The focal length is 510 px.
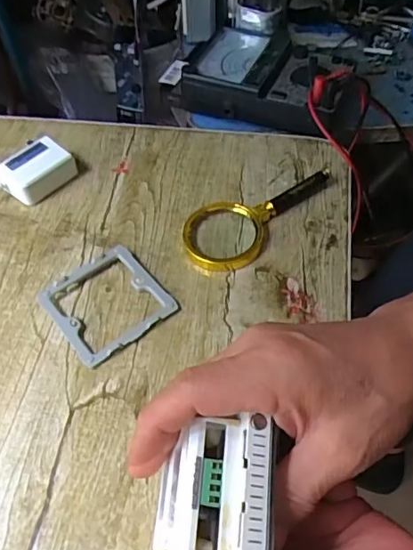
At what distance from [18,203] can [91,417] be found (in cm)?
23.8

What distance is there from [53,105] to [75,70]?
0.077 metres

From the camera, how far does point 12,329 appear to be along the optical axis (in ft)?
1.320

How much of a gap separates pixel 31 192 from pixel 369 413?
14.53 inches

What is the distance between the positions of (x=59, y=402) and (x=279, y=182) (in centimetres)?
28.2

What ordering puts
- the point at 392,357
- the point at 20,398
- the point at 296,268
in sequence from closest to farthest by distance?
the point at 392,357 → the point at 20,398 → the point at 296,268

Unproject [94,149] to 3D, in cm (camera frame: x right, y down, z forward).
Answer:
(-11.5, -12.9, 53.2)

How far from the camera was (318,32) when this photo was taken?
0.668 meters

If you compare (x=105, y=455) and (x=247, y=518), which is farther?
(x=105, y=455)

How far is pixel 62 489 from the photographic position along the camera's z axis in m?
0.323

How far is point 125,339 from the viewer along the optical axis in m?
0.386

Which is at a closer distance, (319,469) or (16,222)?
(319,469)

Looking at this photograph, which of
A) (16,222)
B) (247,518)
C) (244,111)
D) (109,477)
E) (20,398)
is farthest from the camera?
(244,111)

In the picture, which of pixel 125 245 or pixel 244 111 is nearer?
pixel 125 245

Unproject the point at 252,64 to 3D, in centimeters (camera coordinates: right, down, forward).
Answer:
(5.0, -22.8, 56.0)

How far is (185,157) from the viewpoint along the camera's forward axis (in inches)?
20.43

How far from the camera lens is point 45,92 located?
761 mm

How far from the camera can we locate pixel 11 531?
31.0 cm

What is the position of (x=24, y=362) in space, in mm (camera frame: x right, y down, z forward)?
(-137, 66, 383)

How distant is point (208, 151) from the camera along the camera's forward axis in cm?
52.4

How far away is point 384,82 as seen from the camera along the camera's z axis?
607 mm

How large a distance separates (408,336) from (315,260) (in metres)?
0.180

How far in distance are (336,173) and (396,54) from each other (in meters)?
0.258
